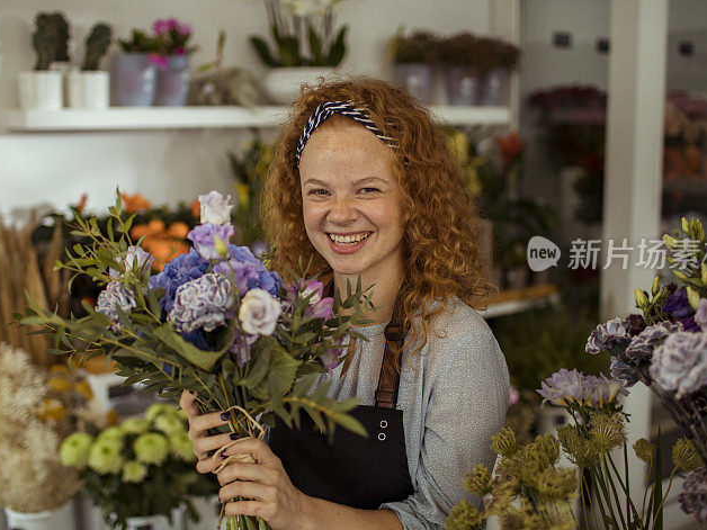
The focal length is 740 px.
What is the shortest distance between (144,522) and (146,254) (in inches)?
53.3

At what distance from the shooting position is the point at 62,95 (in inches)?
90.1

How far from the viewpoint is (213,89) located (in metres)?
2.56

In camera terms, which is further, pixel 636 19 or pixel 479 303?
pixel 636 19

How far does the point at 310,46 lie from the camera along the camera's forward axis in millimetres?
2773

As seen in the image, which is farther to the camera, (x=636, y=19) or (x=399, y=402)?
(x=636, y=19)

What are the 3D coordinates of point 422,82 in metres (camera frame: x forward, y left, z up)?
(2.98, -0.28, 0.74)

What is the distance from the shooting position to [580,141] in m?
3.03

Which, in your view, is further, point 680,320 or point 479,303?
point 479,303

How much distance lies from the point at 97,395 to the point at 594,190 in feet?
6.53

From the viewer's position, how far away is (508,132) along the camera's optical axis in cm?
340

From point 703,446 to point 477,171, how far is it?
2.24 m

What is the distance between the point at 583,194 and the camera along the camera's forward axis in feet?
9.85

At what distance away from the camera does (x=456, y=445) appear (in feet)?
4.00

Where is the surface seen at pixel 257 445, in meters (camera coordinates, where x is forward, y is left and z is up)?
(1.07, 0.14, -0.26)

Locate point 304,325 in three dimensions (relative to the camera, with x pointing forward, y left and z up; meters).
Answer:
(1.03, 0.07, -0.09)

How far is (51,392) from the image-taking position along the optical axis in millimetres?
2237

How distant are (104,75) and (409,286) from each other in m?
1.41

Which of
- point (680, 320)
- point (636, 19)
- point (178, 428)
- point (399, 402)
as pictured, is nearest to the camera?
point (680, 320)

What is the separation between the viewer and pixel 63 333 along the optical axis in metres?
0.95

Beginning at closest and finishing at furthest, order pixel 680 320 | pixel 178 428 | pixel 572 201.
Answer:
1. pixel 680 320
2. pixel 178 428
3. pixel 572 201

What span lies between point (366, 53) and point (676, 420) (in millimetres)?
2457

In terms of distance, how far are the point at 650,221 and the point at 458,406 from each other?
1.73m
